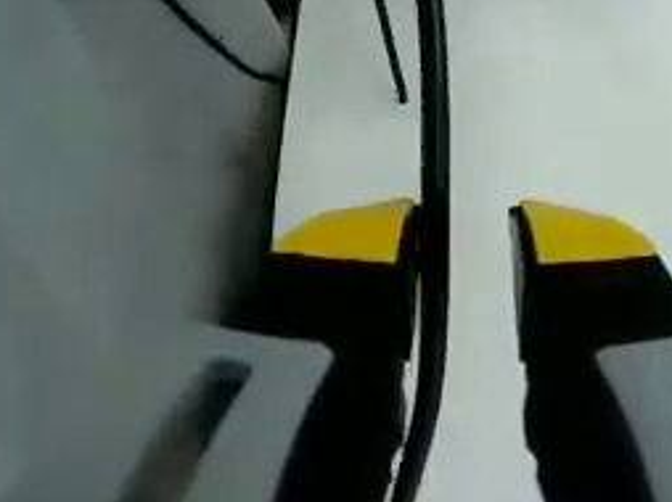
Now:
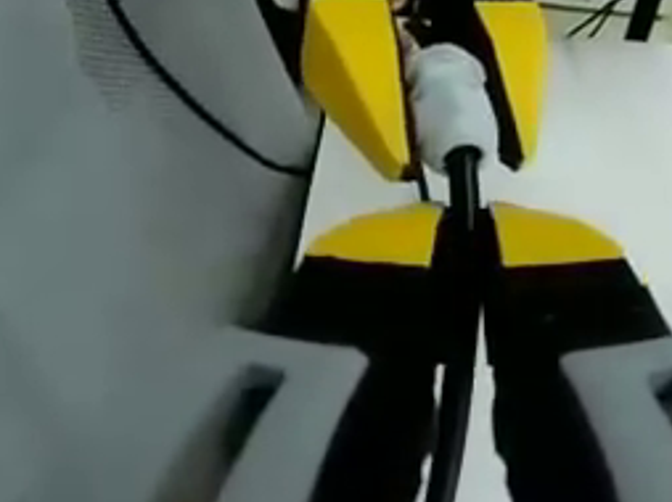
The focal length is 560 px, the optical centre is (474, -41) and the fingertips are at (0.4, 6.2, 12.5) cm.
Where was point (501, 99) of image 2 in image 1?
out of view
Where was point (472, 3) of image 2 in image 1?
out of view
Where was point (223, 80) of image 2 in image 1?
out of view
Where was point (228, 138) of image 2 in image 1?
[207, 40]
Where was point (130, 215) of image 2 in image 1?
[119, 113]
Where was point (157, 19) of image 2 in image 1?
out of view
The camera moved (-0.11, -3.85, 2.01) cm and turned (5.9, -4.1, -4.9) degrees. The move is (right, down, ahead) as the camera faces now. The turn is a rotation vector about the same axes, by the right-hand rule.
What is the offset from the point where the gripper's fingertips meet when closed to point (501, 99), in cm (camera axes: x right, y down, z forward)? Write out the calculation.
Match in image 1: out of view, so can't triangulate
Depth ≈ 13.4 cm
Right of the camera = (x − centre x) × depth ÷ focal length = (501 − 474) × 13.4 ÷ 560 = 0.6 cm
Down from the camera = (y − centre y) × depth ÷ focal length = (99 − (-41)) × 13.4 ÷ 560 = 3.4 cm
From the fingertips = (right, down, depth) − fingertips = (0.6, 3.4, 13.4) − (0.4, 6.2, 12.5) = (0.2, -2.8, 0.9) cm
Is that point where the fingertips would close? no
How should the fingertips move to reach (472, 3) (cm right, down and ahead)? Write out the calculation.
Match in image 1: out of view, so can't triangulate
Depth ≈ 15.3 cm
Right of the camera = (x − centre x) × depth ÷ focal length = (472 − 474) × 15.3 ÷ 560 = -0.1 cm
Down from the camera = (y − centre y) × depth ÷ focal length = (3 − (-41)) × 15.3 ÷ 560 = 1.2 cm
From the fingertips = (right, down, depth) − fingertips = (-0.1, 1.2, 15.3) − (0.4, 6.2, 12.5) = (-0.5, -5.0, 2.8) cm
Is that point where the fingertips would close? no
